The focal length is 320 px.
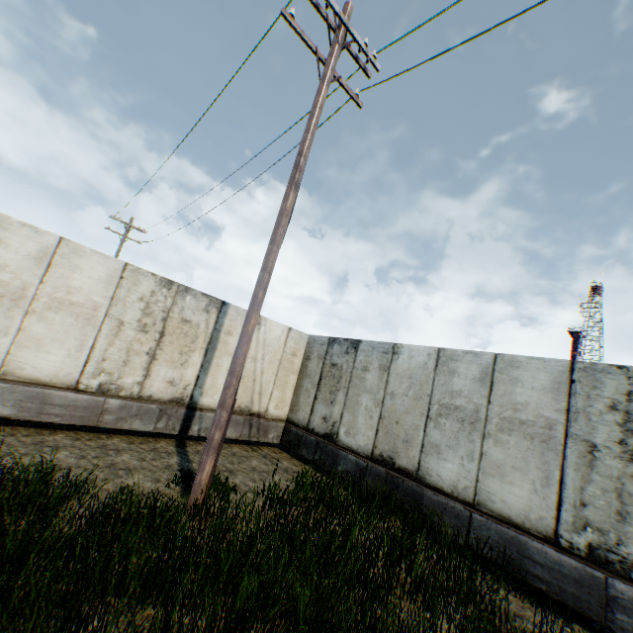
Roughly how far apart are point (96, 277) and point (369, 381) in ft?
22.6

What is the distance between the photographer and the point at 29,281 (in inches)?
243

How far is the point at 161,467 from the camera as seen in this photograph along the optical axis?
6086mm

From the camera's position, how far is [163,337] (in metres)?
7.81

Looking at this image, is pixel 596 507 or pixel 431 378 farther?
pixel 431 378

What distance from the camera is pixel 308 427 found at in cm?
949

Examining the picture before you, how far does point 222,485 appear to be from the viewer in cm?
596

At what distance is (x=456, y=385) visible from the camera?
22.3ft

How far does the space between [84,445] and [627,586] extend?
8957mm

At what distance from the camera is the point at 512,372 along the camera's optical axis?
6102 mm

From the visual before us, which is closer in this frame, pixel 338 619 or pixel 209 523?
pixel 338 619

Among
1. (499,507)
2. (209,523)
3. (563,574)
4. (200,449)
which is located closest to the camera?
(209,523)

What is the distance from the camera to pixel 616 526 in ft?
14.9

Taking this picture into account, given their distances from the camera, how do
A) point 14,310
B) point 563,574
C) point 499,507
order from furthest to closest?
point 14,310, point 499,507, point 563,574

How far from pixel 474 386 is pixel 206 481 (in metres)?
5.32

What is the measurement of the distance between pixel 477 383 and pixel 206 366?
6.59 m

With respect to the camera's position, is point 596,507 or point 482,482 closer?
point 596,507

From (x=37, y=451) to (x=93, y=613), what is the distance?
4067mm

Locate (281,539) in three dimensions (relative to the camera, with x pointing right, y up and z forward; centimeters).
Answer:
(-50, -318, 451)

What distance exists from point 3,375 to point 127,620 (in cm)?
563

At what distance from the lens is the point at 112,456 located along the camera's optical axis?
597cm

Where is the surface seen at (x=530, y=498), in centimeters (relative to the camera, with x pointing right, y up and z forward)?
(359, -306, 530)

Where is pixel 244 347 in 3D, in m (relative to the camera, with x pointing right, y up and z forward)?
(-1.16, -0.50, 5.13)
